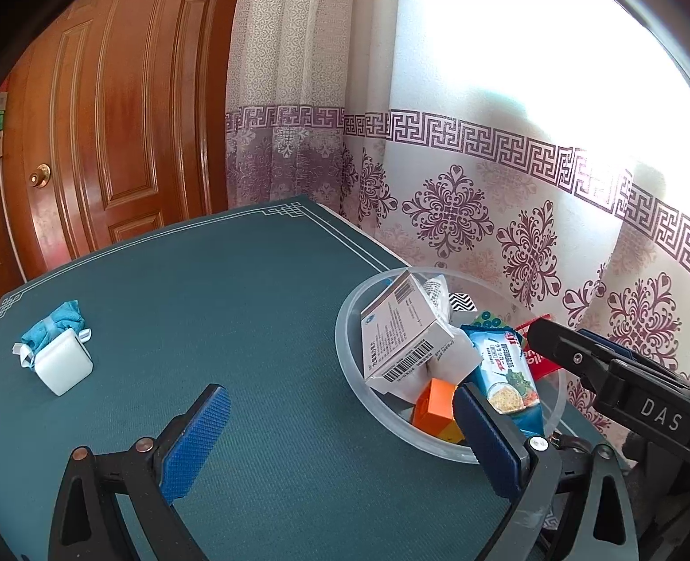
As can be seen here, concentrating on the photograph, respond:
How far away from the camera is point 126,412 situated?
15.3 cm

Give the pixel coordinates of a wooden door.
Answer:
[111, 127]

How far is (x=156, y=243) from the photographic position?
384 mm

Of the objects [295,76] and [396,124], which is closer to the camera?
[396,124]

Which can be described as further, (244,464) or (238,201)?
(238,201)

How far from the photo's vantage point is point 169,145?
2.053 feet

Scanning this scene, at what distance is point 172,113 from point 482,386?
0.934 m

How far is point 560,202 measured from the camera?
209 millimetres

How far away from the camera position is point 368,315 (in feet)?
0.789

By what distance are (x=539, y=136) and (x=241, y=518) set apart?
461 mm

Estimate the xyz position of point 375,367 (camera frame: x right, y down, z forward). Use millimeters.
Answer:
(20, 56, 169)

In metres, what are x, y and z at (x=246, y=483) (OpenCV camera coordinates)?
(-0.065, 0.131, 0.133)

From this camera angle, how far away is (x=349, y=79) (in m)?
0.461

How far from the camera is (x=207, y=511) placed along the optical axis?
0.358 ft

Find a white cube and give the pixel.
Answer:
(62,362)

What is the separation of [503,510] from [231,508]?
0.189 metres

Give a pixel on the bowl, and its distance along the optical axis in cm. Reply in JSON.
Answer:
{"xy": [341, 341], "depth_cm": 20.5}

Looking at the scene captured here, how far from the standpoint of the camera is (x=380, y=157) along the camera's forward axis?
0.450 meters

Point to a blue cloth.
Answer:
(53, 325)

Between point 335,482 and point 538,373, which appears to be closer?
point 335,482

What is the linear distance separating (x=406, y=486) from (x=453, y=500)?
0.120ft
